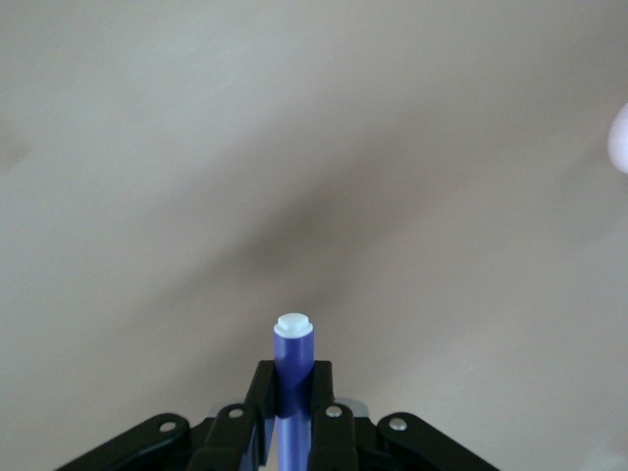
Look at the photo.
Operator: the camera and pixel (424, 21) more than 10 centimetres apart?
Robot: Yes
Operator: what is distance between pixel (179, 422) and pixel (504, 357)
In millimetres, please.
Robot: Approximately 394 millimetres
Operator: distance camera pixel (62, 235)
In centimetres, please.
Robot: Approximately 29.0 centimetres
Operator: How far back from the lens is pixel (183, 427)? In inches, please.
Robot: Approximately 4.3 inches
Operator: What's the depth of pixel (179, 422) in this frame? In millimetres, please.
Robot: Approximately 112 millimetres
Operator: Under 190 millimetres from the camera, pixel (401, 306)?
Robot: No
